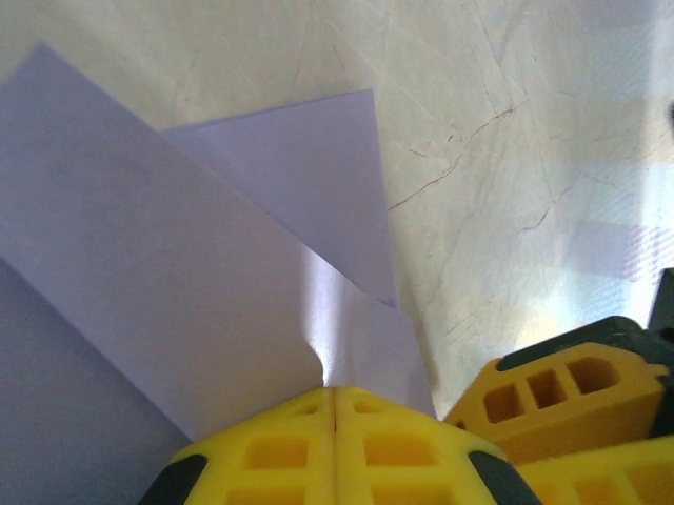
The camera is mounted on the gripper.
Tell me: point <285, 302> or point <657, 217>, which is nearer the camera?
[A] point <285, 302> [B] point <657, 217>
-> A
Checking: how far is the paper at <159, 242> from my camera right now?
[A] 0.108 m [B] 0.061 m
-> B
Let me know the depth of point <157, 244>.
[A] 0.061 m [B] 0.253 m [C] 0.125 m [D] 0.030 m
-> A
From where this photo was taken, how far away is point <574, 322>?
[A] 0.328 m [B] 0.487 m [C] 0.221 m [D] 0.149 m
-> C
